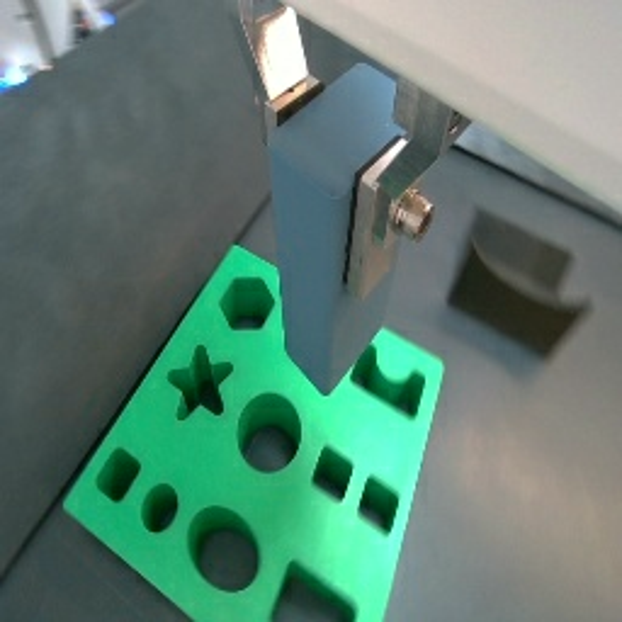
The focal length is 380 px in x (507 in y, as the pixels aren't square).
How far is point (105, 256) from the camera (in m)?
0.35
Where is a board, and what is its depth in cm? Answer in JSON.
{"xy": [312, 523], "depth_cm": 27.9}
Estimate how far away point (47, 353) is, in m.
0.32
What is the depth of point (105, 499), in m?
0.28
